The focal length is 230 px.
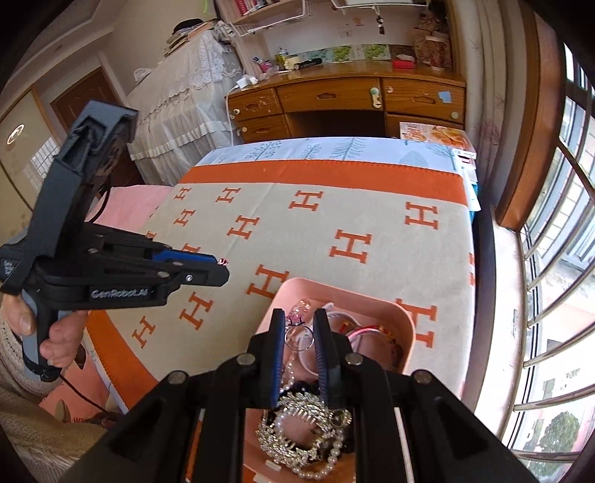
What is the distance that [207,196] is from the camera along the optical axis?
0.45m

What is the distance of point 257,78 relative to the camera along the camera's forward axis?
1.00 m

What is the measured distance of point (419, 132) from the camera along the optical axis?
22.75 inches

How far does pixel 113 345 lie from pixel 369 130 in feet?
3.78

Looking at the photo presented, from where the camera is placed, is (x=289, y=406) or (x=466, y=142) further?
(x=466, y=142)

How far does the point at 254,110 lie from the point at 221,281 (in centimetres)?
116.3

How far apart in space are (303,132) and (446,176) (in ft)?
3.15

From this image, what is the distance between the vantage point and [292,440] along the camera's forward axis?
0.507 ft

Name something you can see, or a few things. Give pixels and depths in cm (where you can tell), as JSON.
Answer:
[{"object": "wooden desk", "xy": [335, 97], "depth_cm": 79.5}, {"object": "rhinestone hair comb", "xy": [303, 427], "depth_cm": 16.5}, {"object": "pink stone", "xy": [298, 338], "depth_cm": 20.5}, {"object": "pearl strand", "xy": [336, 451]}, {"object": "bed", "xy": [335, 149], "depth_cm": 42.7}, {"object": "pink tray", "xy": [404, 316], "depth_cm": 16.8}]

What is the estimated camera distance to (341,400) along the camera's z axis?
0.07 m

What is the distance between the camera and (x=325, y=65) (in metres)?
0.94

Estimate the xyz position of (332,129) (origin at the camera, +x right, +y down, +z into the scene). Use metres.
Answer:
(0.171, -0.628, 0.991)

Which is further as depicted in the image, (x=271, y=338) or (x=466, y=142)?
(x=466, y=142)

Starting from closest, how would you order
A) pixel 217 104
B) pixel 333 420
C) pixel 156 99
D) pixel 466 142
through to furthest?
pixel 333 420
pixel 466 142
pixel 217 104
pixel 156 99

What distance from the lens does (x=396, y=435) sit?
0.04 m

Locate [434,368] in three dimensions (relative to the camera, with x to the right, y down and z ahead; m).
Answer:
(0.128, 0.106, 0.166)

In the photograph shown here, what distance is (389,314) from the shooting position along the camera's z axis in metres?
0.18

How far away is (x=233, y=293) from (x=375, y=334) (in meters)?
0.18
